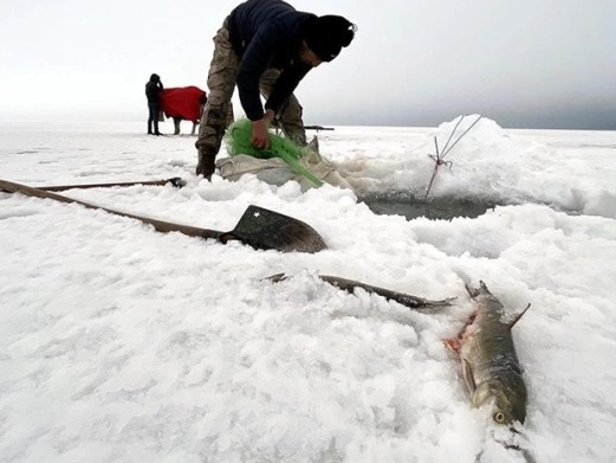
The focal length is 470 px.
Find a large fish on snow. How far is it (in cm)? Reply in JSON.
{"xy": [491, 359], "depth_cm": 92.4}
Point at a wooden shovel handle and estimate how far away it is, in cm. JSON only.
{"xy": [60, 198], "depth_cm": 176.3}
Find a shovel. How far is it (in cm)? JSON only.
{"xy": [245, 229], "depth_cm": 144.7}
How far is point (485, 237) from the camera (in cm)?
164.1
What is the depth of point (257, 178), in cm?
217.9
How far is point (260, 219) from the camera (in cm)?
146.2
